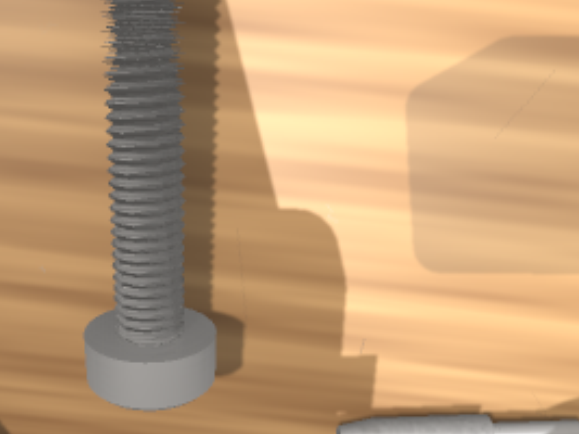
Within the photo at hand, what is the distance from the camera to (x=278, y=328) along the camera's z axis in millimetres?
117

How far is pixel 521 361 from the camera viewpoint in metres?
0.126

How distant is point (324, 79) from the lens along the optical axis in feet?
0.348

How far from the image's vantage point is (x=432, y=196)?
0.373 ft

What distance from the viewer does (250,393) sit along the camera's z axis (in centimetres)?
12.0

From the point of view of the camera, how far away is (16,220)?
10.5 cm

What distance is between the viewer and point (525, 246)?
11.9 cm

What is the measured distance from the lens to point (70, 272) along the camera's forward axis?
0.108 m

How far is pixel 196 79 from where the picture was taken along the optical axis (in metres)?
0.103
